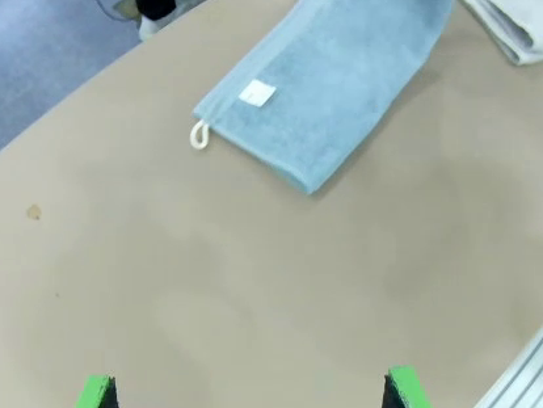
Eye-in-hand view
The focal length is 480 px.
Between the point at column 470, row 282 and the point at column 203, row 17, the more distant from the lens is the point at column 203, row 17.
Between the point at column 67, row 365 and the point at column 369, row 152, the more distant from the lens is the point at column 369, row 152.
Between the point at column 203, row 8 and the point at column 239, row 252, the more distant from the lens is the point at column 203, row 8.
Taking depth into account, the point at column 203, row 8 and the point at column 239, row 252 are 13.4 inches apart.
The camera is separated from the point at column 415, row 193 by 21.2 inches.
